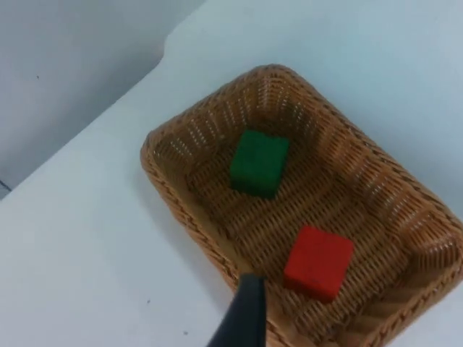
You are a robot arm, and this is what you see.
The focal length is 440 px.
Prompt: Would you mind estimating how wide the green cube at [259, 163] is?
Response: Roughly 5.2 centimeters

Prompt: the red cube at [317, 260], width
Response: Roughly 4.9 centimeters

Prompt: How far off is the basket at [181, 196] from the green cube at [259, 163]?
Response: Roughly 8.4 centimeters

